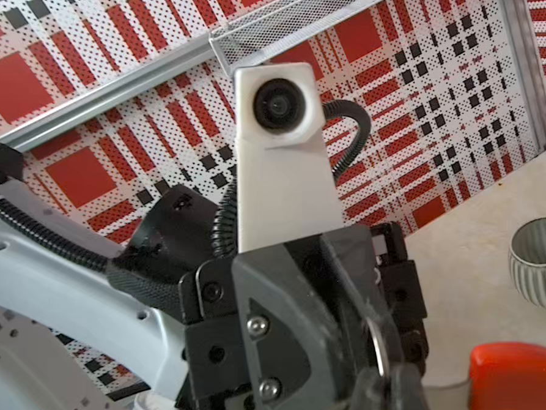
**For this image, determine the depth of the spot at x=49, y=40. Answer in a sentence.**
Looking through the camera, the spot at x=49, y=40 is about 65.5 cm away.

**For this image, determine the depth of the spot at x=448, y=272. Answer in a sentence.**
Looking through the camera, the spot at x=448, y=272 is about 59.9 cm away.

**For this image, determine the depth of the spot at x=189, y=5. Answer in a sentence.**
Looking through the camera, the spot at x=189, y=5 is about 64.3 cm away.

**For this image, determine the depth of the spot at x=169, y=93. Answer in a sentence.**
Looking through the camera, the spot at x=169, y=93 is about 68.7 cm away.

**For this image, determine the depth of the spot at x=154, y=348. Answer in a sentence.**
Looking through the camera, the spot at x=154, y=348 is about 30.3 cm away.

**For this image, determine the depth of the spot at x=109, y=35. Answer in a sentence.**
Looking through the camera, the spot at x=109, y=35 is about 65.4 cm away.

